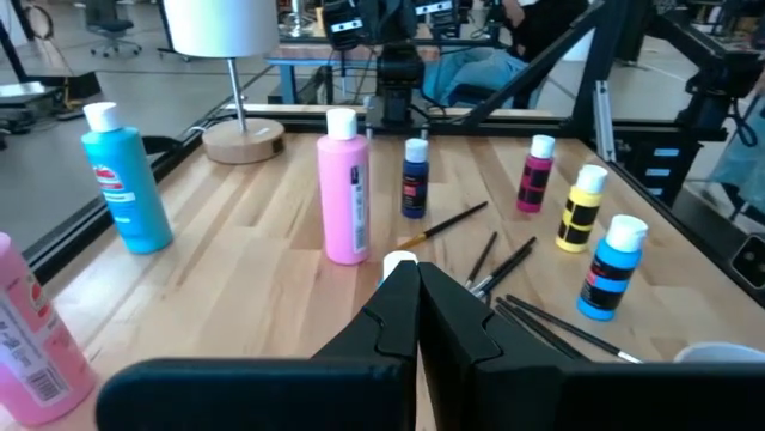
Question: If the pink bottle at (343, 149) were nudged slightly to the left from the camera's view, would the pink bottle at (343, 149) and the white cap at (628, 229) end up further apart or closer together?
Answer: further apart

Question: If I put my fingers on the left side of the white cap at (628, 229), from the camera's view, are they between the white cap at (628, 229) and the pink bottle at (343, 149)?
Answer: yes

